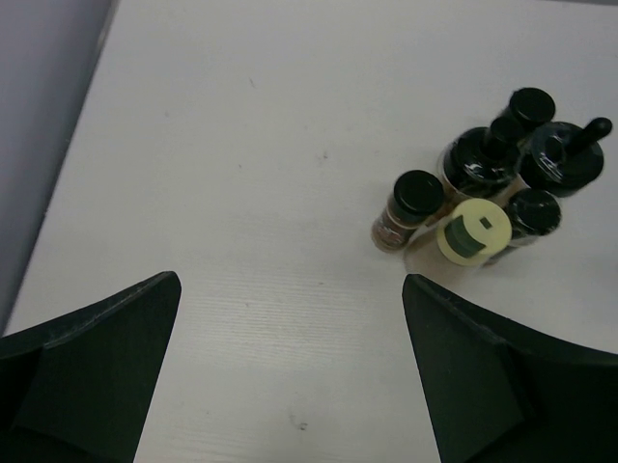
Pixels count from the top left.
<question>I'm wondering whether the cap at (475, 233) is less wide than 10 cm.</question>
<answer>yes</answer>
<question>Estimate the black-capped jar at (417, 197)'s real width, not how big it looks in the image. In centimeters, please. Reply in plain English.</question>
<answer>Around 3.5 cm across.</answer>
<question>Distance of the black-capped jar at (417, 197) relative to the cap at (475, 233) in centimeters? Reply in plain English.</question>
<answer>Looks like 5.1 cm.</answer>
